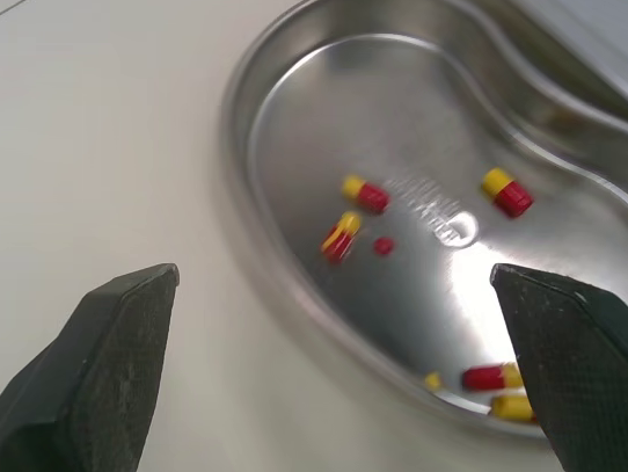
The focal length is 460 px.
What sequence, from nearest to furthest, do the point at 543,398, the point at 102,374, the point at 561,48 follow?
the point at 102,374, the point at 543,398, the point at 561,48

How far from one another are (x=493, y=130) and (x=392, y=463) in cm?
12.6

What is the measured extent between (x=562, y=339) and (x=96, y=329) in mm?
74

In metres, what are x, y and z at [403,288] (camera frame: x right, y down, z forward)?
(0.032, 0.019, 0.165)

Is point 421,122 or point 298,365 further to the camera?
point 421,122

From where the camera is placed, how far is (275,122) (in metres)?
0.192

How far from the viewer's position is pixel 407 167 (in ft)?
0.602

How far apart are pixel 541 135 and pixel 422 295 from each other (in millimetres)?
74

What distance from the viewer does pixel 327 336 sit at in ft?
0.484

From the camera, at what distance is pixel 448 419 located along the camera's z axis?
14.5 cm

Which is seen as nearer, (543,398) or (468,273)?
(543,398)

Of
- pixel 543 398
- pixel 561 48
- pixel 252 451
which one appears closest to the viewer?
pixel 543 398

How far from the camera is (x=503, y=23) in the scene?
17.8 centimetres

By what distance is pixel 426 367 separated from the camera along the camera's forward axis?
0.150 m

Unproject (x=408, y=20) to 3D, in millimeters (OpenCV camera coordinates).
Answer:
(40, -91, 192)

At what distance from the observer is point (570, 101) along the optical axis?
0.162 meters

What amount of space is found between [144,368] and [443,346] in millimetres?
106

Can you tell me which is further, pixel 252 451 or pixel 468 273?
pixel 468 273

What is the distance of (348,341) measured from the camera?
0.458ft

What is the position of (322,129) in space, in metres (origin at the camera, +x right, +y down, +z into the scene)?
(0.004, -0.045, 0.191)

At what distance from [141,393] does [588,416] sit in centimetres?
7.1

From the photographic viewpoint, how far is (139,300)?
0.255 feet

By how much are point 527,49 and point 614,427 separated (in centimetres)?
15.4
